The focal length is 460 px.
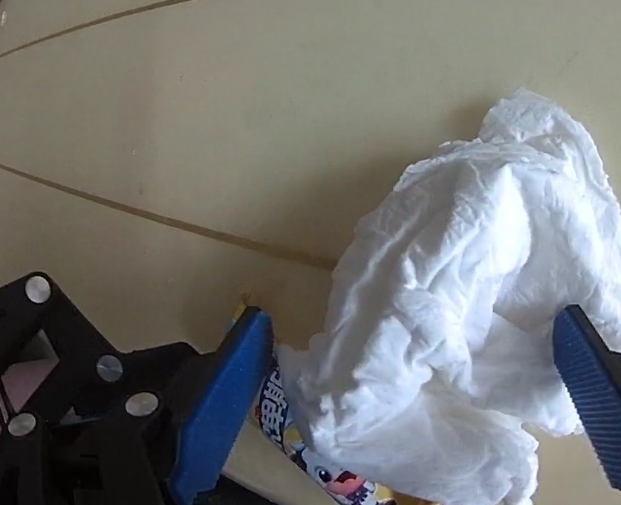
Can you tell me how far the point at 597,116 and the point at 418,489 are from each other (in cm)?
10.6

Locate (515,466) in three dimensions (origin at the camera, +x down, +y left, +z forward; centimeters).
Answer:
(5.3, -4.5, 9.2)

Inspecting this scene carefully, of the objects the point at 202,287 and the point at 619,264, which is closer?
the point at 619,264

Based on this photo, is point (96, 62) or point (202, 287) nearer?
point (202, 287)

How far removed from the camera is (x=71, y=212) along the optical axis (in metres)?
0.252

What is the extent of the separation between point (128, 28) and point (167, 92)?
5.9 cm

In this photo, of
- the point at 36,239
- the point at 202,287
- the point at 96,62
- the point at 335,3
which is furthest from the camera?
the point at 36,239

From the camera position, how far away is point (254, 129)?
16.5cm

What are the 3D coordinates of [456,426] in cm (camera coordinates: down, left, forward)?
(4.1, -3.1, 9.6)

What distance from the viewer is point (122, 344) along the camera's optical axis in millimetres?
233

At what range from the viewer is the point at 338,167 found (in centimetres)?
14.7

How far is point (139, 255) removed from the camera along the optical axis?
212 mm

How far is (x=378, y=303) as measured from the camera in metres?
0.096

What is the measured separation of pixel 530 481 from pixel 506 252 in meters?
0.059

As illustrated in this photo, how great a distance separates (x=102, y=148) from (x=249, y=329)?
167mm

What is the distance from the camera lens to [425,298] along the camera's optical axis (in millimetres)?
90

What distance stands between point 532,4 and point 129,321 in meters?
0.225

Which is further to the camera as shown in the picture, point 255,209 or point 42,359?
point 255,209

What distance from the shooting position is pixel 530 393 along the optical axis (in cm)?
10.0

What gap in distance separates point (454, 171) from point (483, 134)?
1.04 inches

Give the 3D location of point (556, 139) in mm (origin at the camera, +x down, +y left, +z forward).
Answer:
(-28, -61, 100)

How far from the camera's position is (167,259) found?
200 mm

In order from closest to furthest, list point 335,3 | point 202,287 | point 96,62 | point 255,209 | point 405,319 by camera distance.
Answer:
point 405,319 < point 335,3 < point 255,209 < point 202,287 < point 96,62
